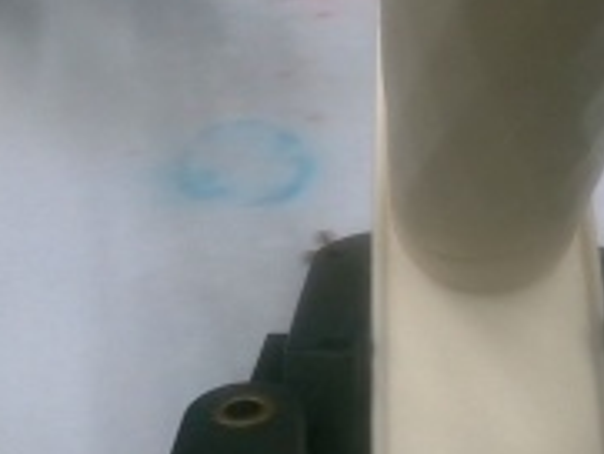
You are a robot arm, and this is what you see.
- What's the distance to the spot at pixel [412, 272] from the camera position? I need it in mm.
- 94 millimetres.
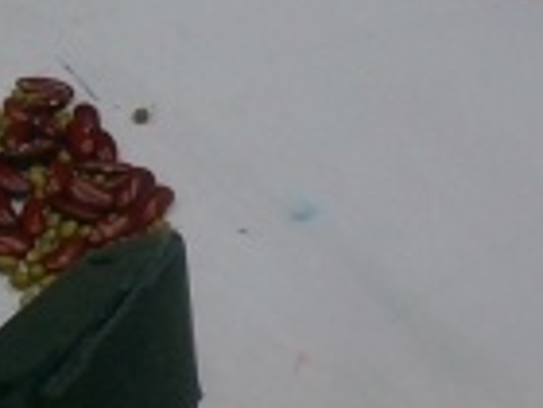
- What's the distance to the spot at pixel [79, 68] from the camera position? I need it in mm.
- 297 millimetres.
